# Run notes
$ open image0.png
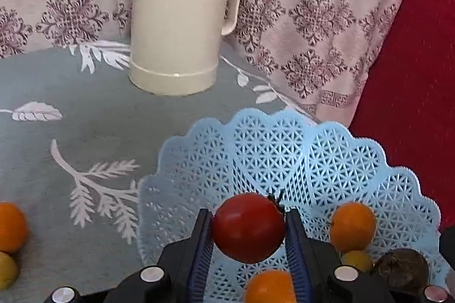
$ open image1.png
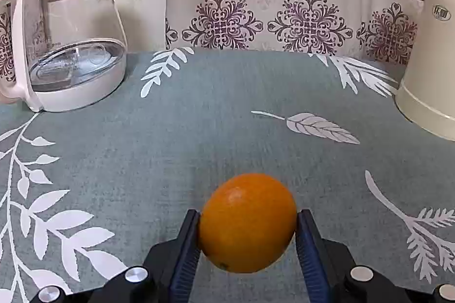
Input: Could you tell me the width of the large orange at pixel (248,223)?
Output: ~3.6 cm
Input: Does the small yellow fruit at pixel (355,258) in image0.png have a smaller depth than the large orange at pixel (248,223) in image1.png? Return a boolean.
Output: false
